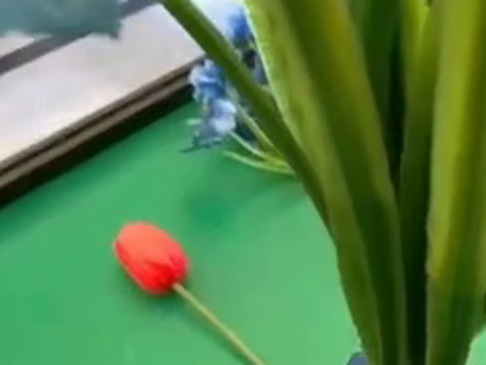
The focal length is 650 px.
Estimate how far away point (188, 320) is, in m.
0.393
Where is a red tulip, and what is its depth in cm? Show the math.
Position in the image: (146, 248)
Edges: (122, 228), (178, 284)
Span in pixels = sqrt((178 - 122)^2 + (284 - 228)^2) = 79 px
Physical span ≈ 4.8 cm
Distance = focal length * physical span / span in pixels = 650 * 4.8 / 79 = 39.5 cm
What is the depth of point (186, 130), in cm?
48.8
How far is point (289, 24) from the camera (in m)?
0.070
